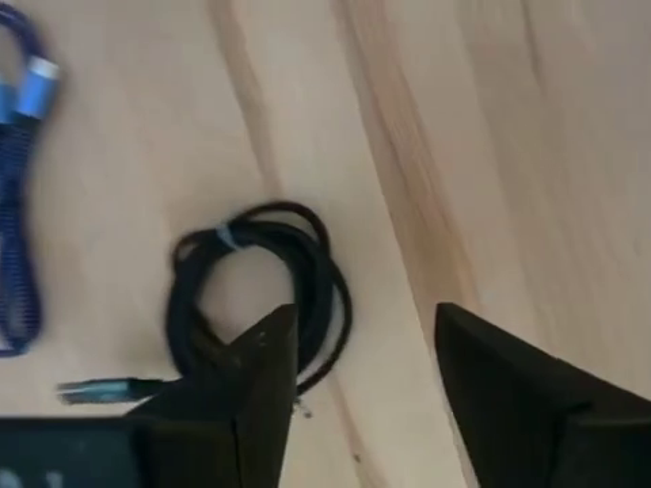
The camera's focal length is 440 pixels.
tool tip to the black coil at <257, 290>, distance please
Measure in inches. 3.9 inches
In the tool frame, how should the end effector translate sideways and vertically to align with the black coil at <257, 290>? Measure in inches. 1.7 inches to the left; 1.2 inches down
